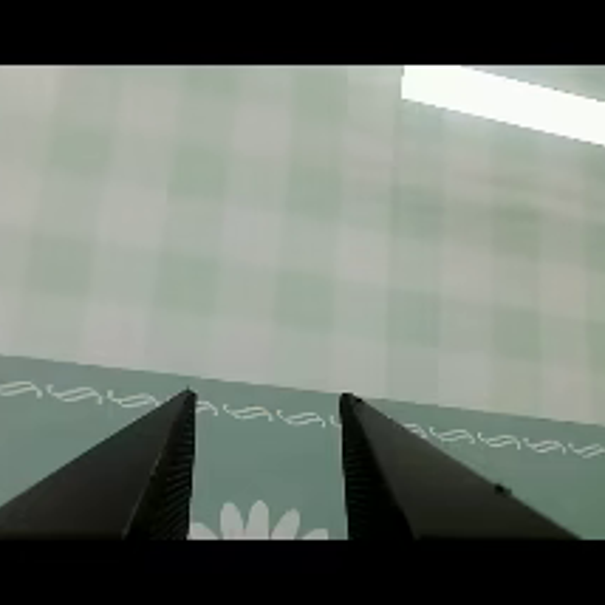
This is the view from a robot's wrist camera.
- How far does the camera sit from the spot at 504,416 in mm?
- About 463 mm
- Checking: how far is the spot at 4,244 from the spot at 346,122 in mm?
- About 248 mm
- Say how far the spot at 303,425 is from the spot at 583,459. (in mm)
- About 199 mm
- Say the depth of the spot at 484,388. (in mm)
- About 465 mm
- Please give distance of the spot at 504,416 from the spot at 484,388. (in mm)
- About 23 mm
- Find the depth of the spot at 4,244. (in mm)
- About 411 mm
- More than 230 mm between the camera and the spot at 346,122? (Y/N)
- Y
